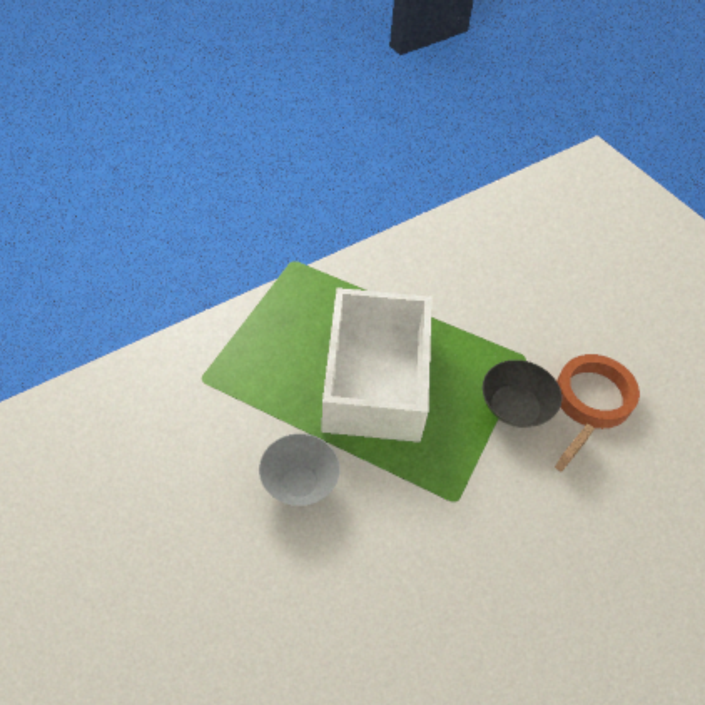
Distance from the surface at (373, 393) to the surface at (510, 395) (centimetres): 18
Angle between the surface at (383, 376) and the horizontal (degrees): 0
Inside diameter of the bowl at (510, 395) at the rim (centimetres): 10
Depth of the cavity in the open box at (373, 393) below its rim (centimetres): 6
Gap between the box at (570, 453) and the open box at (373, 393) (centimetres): 17
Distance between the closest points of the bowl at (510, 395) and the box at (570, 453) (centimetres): 4
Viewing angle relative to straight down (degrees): 37
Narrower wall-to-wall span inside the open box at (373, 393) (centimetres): 11
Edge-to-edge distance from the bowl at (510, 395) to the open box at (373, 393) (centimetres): 7
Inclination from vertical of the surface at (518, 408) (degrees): 90
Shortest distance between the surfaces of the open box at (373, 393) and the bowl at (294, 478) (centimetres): 3
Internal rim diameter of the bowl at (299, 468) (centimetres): 9
